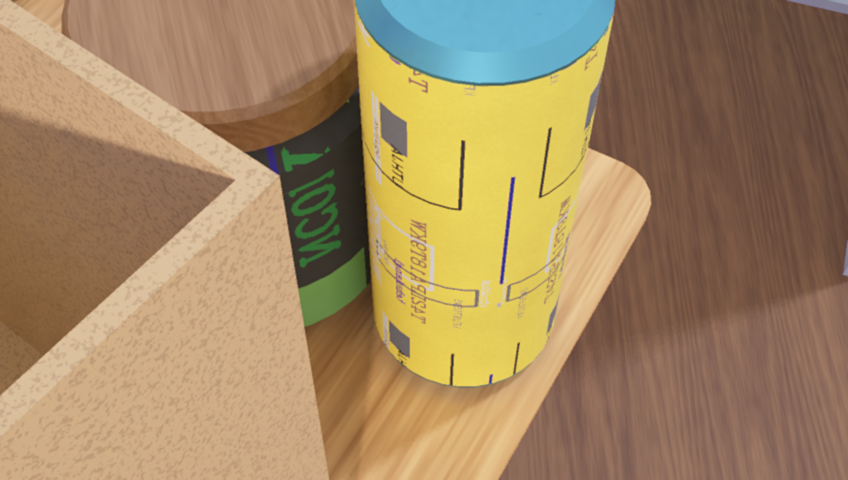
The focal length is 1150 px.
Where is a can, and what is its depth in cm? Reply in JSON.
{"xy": [474, 172], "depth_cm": 24.0}
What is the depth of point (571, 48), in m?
0.220
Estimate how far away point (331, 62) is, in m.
0.264
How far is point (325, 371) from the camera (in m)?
0.329
